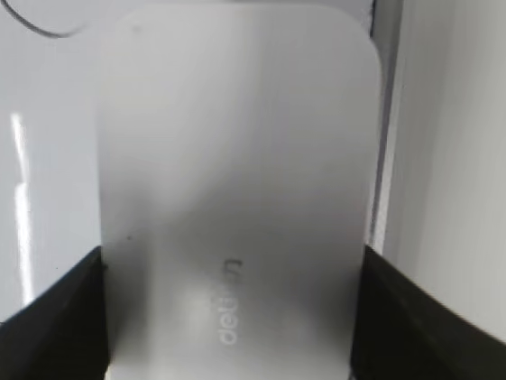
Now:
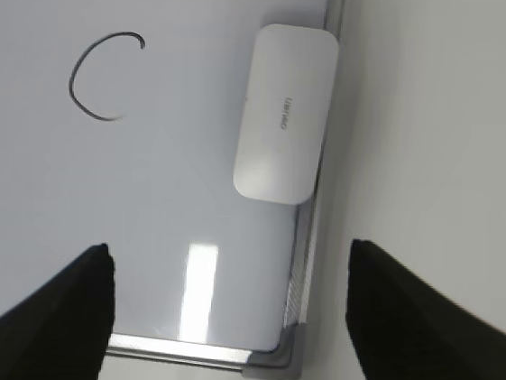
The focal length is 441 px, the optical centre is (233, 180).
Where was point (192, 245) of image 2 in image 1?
hidden
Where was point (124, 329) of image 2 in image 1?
hidden
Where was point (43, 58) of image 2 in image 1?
out of view
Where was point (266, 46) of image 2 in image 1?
out of view
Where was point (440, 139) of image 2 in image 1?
out of view
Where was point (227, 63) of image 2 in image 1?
out of view
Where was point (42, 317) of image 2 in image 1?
on the gripper
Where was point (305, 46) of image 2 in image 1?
out of view
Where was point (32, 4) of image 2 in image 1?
out of view
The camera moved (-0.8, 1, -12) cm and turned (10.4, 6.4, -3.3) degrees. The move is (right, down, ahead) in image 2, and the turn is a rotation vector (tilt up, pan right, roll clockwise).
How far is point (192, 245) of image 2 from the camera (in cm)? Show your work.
Match in image 1: hidden, so can't triangulate
Depth by eye ≈ 35.5 cm
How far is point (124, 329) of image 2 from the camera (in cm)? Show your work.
Match in image 1: hidden, so can't triangulate
Depth by eye ≈ 35.8 cm
